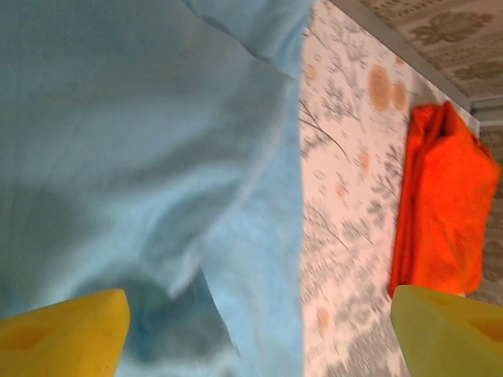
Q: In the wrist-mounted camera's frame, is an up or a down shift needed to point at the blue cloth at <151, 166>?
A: Up
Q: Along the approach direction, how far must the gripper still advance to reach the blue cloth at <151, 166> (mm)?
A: 55mm
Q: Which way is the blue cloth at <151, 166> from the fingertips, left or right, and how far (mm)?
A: Left 47mm
